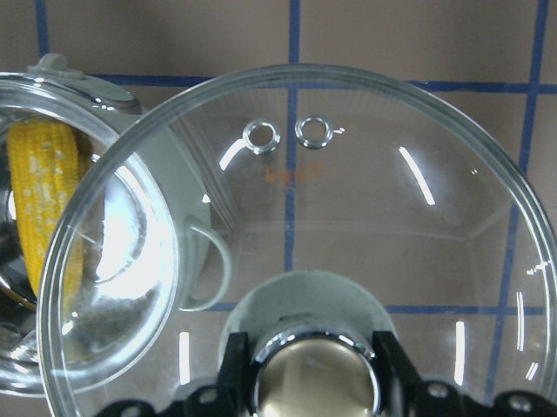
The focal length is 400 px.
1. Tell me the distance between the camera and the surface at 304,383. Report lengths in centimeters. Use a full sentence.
Relative to the camera, the surface at 304,383 sits at a depth of 12.9 cm.
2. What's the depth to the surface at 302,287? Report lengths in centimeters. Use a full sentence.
The depth of the surface at 302,287 is 15.5 cm.
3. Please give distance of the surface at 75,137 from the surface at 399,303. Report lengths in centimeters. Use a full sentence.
The distance separating the surface at 75,137 and the surface at 399,303 is roughly 38.0 cm.
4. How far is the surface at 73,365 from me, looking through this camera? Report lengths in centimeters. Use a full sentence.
The surface at 73,365 has a depth from the camera of 20.3 cm.
